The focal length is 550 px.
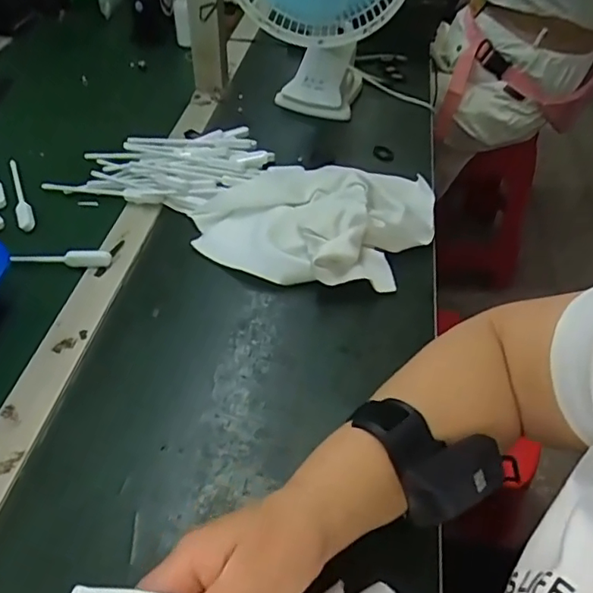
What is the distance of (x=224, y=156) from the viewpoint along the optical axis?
2.124 ft

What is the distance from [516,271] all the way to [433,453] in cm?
141.5

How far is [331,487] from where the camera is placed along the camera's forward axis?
0.308 metres

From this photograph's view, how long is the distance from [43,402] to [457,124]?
0.958 meters

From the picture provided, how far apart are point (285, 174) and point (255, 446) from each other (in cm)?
34.0

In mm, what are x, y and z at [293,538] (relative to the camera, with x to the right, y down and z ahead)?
(-1, 127, 287)

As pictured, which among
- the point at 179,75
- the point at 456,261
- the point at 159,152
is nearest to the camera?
the point at 159,152

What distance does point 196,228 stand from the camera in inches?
22.99

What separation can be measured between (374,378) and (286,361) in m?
0.076

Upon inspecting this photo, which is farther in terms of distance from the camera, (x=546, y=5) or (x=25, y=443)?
(x=546, y=5)

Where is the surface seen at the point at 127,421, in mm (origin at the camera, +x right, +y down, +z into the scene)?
(-131, 97, 426)

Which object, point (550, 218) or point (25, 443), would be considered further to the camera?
point (550, 218)

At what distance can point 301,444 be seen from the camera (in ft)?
1.365

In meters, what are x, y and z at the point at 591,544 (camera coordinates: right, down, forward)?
(0.145, 0.122, 0.270)

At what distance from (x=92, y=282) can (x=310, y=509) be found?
33.6 centimetres

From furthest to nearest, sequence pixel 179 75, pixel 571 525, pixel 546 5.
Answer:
pixel 546 5 → pixel 179 75 → pixel 571 525

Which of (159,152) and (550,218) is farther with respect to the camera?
(550,218)

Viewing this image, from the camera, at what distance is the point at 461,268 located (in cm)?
154.9

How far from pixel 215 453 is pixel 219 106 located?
536mm

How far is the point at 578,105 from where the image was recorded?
1189mm

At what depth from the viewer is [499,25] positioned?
1.054m

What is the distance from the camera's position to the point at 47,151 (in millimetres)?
679

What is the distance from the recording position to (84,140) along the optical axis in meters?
0.675
